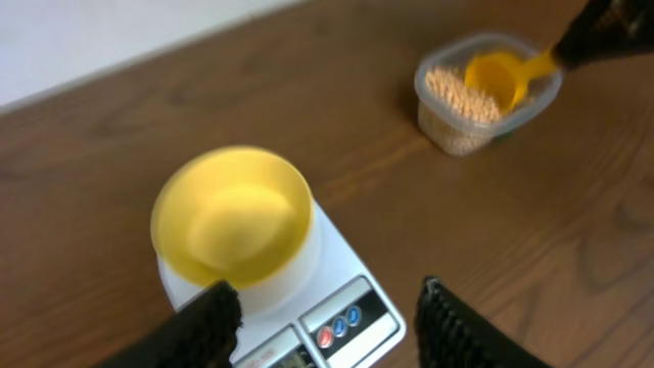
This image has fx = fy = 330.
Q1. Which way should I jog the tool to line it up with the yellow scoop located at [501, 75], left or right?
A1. right

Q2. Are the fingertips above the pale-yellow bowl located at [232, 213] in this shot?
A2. no

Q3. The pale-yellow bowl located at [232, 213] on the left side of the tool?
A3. yes

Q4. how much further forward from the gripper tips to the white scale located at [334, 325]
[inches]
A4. about 4.8 in

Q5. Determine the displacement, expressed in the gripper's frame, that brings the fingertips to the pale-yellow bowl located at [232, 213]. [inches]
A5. left by 3.4 in, down by 3.1 in and forward by 7.1 in

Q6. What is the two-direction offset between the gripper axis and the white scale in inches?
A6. right by 0.2 in and down by 5.9 in

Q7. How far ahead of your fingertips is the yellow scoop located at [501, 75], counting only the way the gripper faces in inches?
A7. about 11.5 in

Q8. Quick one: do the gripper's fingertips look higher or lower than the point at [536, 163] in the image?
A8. lower

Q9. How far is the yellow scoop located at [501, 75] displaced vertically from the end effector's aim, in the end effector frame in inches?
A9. up by 0.9 in

